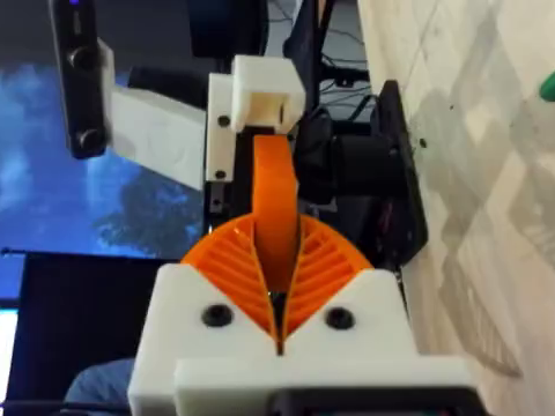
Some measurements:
Seen from the camera, point (363, 20) lies at a depth of 615 millimeters.
The estimated distance from point (363, 20) to point (169, 88) is 387 millimeters.
Relative to the camera, point (219, 102) sits at a depth of 253 millimeters.
Between point (415, 193) and point (169, 88), the greater distance from the camera belongs to point (415, 193).
Along the camera's viewing axis, point (186, 52) is 2639 millimeters out.
Measured from the camera, point (472, 156) is 319 millimeters away.
